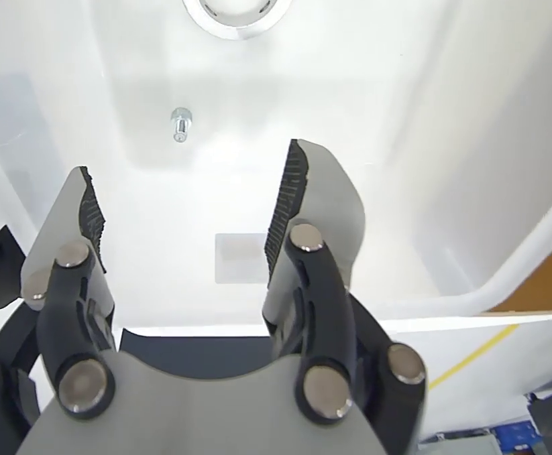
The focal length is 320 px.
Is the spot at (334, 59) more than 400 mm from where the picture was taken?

no

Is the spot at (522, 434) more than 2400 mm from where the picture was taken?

yes

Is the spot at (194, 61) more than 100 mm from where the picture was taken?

yes

